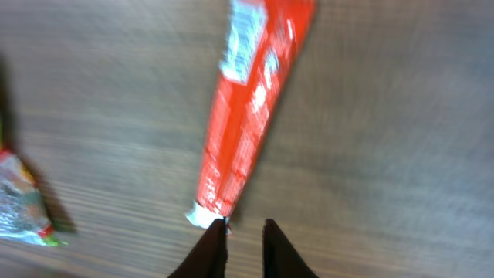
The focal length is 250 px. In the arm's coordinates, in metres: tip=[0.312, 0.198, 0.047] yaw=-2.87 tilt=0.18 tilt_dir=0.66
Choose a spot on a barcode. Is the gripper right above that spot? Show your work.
Barcode: pixel (248, 19)
Spot straight below the gripper: (261, 151)
Error right in the picture ≈ -0.008 m
Error up in the picture ≈ 0.069 m
Picture right, in the arm's axes = (cos(yaw), sin(yaw)) = (cos(-2.87), sin(-2.87)) = (-0.963, -0.268)
Picture up, in the arm's axes = (-sin(yaw), cos(yaw)) = (0.268, -0.963)
Move = error right × picture right + error up × picture up = -0.008 × (-0.963, -0.268) + 0.069 × (0.268, -0.963) = (0.026, -0.064) m
Target = tip + move = (0.312, 0.198) + (0.026, -0.064) = (0.338, 0.134) m
Distance to move = √(0.026² + (-0.064)²) = 0.069 m
Lined up (within 0.02 m)? 0.069 ≥ 0.02, so no
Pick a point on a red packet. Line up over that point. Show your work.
Red packet: pixel (270, 22)
Spot straight below the gripper: (261, 151)
Error right in the picture ≈ 0.002 m
Error up in the picture ≈ 0.068 m
Picture right, in the arm's axes = (cos(yaw), sin(yaw)) = (cos(-2.87), sin(-2.87)) = (-0.963, -0.268)
Picture up, in the arm's axes = (-sin(yaw), cos(yaw)) = (0.268, -0.963)
Move = error right × picture right + error up × picture up = 0.002 × (-0.963, -0.268) + 0.068 × (0.268, -0.963) = (0.016, -0.066) m
Target = tip + move = (0.312, 0.198) + (0.016, -0.066) = (0.328, 0.132) m
Distance to move = √(0.016² + (-0.066)²) = 0.068 m
Lined up before the move (within 0.02 m)? 0.068 ≥ 0.02, so no
